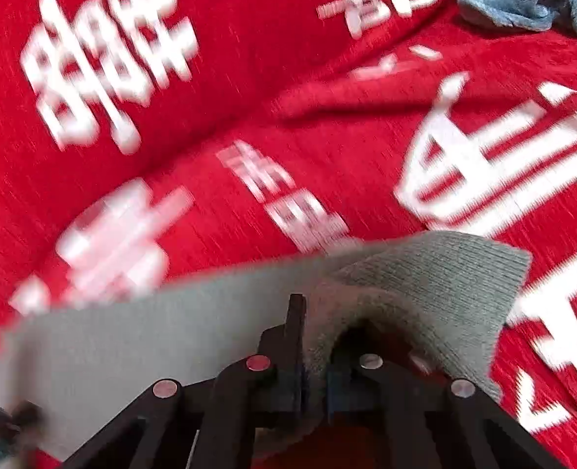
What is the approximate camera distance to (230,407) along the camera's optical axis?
63 mm

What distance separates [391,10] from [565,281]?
1.165ft

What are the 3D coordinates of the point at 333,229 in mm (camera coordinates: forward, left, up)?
(197, -29, 3)

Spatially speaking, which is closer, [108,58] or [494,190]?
[494,190]

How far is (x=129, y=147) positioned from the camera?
28.1 cm

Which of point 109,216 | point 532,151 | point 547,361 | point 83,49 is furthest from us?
point 109,216

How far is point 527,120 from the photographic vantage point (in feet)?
0.466

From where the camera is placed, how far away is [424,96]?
20.8 cm

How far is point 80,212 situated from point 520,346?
0.414m

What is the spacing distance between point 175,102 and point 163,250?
15.5 centimetres

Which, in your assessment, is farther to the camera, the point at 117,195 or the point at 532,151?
the point at 117,195

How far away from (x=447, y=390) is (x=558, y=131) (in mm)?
174

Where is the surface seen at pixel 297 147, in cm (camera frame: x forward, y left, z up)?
(27.1, -0.8, 8.0)

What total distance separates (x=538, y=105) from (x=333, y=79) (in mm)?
220

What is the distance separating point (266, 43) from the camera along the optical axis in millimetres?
282

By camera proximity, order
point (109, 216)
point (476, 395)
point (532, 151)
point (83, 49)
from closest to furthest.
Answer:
1. point (476, 395)
2. point (532, 151)
3. point (83, 49)
4. point (109, 216)

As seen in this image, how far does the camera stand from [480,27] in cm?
25.1

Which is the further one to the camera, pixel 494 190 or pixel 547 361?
pixel 494 190

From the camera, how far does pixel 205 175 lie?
0.285 meters

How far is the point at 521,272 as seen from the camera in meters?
0.105

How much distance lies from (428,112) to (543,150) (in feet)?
0.340

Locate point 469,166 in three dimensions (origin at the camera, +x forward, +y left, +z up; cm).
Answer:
(17.1, -11.9, 4.5)

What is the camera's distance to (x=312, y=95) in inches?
10.95
